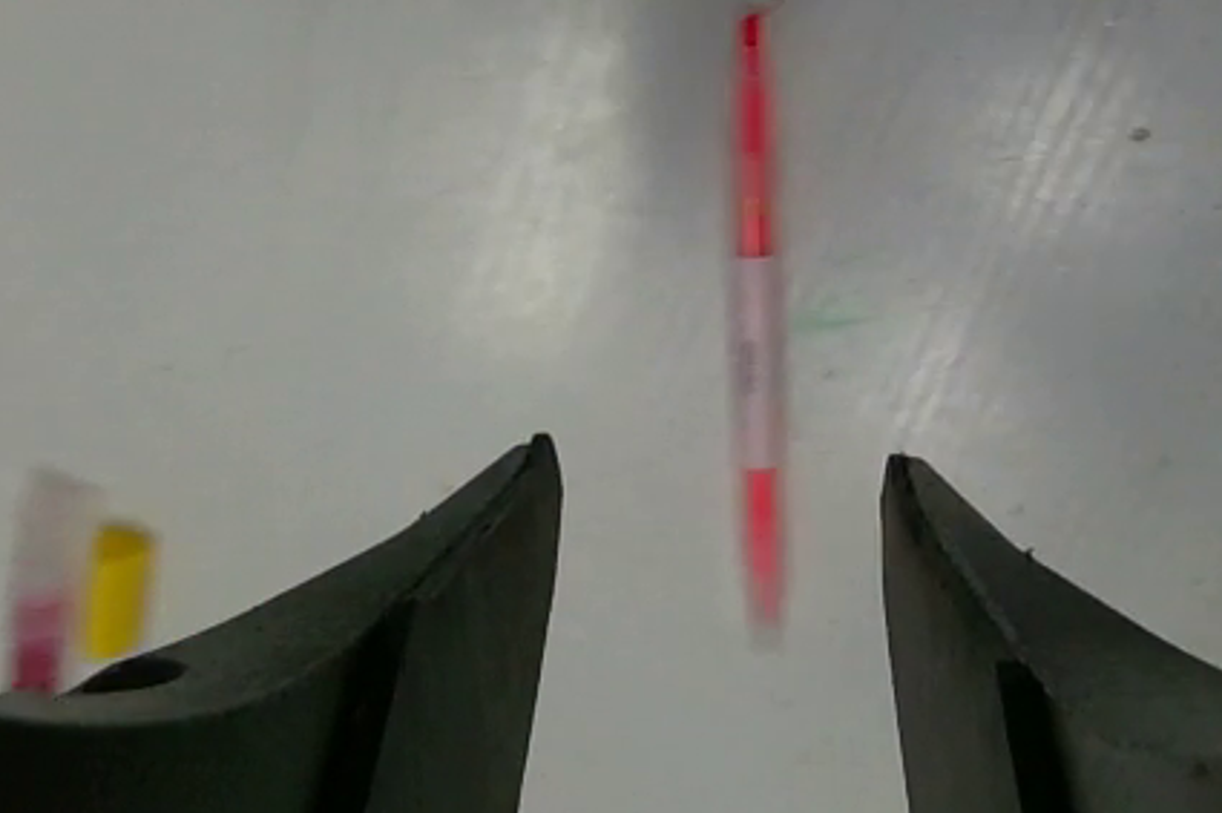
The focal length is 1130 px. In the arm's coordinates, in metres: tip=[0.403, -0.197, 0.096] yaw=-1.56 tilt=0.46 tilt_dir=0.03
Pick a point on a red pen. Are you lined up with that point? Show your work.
Red pen: at (754, 285)
Where the gripper would land: (744, 256)
Offset right in the picture ≈ 0.002 m
Offset up in the picture ≈ -0.007 m
Picture right, in the arm's axes = (cos(yaw), sin(yaw)) = (cos(-1.56), sin(-1.56)) = (0.011, -1.000)
Picture up, in the arm's axes = (-sin(yaw), cos(yaw)) = (1.000, 0.011)
Move = offset right × picture right + offset up × picture up = 0.002 × (0.011, -1.000) + (-0.007) × (1.000, 0.011) = (-0.007, -0.002) m
Target = tip + move = (0.403, -0.197) + (-0.007, -0.002) = (0.396, -0.199) m
Length of the move = √((-0.007)² + (-0.002)²) = 0.007 m
Lined up (within 0.02 m)? 0.007 < 0.02, so yes
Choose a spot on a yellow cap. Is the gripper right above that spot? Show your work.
Yellow cap: at (122, 544)
Where the gripper would land: (744, 256)
Offset right in the picture ≈ -0.144 m
Offset up in the picture ≈ -0.073 m
Picture right, in the arm's axes = (cos(yaw), sin(yaw)) = (cos(-1.56), sin(-1.56)) = (0.011, -1.000)
Picture up, in the arm's axes = (-sin(yaw), cos(yaw)) = (1.000, 0.011)
Move = offset right × picture right + offset up × picture up = -0.144 × (0.011, -1.000) + (-0.073) × (1.000, 0.011) = (-0.075, 0.143) m
Target = tip + move = (0.403, -0.197) + (-0.075, 0.143) = (0.328, -0.054) m
Length of the move = √((-0.075)² + 0.143²) = 0.161 m
Lined up (within 0.02 m)? 0.161 ≥ 0.02, so no
